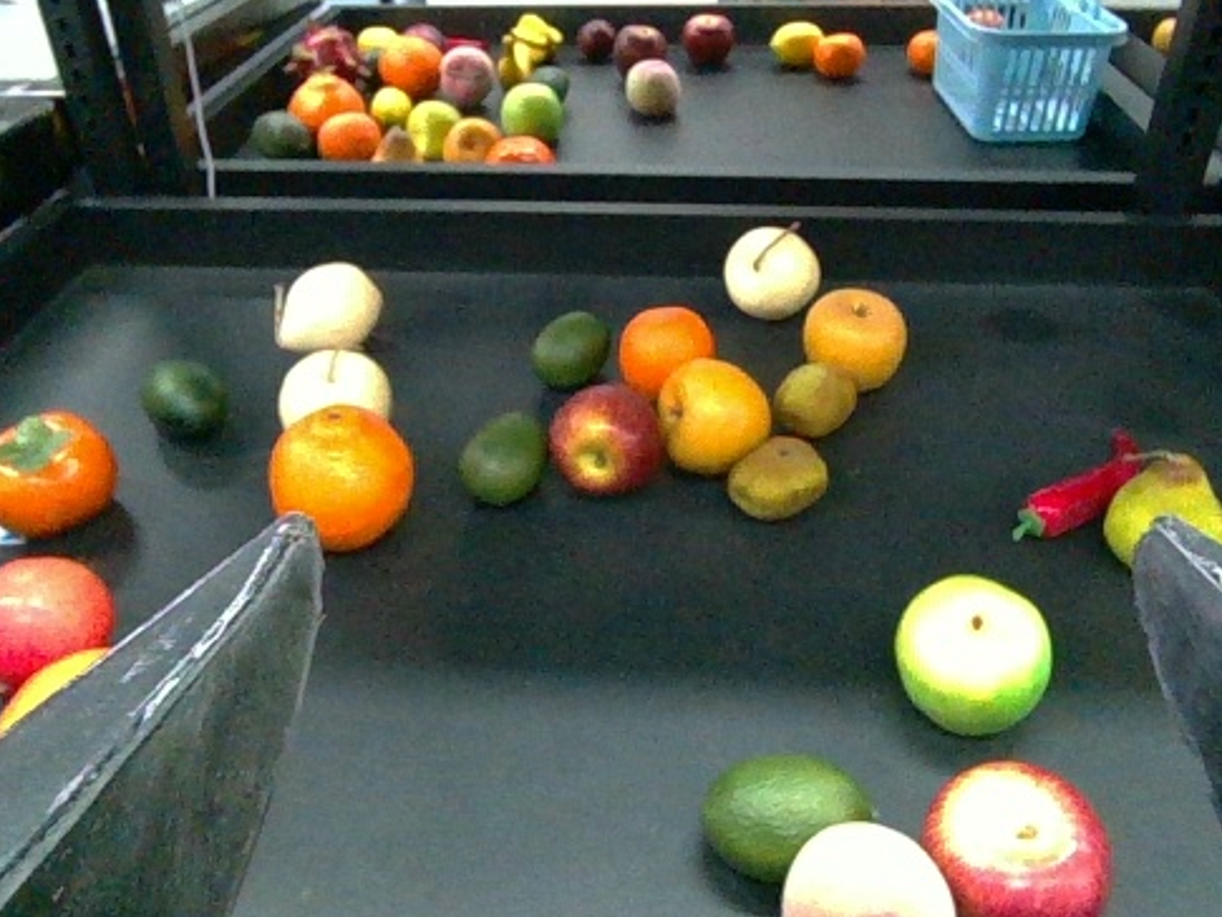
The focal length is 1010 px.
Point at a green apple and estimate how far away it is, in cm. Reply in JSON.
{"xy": [973, 651], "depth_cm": 53.6}
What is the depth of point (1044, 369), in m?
0.865
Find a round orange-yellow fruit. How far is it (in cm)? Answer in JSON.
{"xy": [711, 416], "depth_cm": 71.8}
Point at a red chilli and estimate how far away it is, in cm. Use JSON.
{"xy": [1082, 492], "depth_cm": 69.2}
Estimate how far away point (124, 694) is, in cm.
7.3
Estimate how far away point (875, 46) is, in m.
1.697
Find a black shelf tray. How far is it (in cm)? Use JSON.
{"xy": [535, 694], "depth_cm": 58.5}
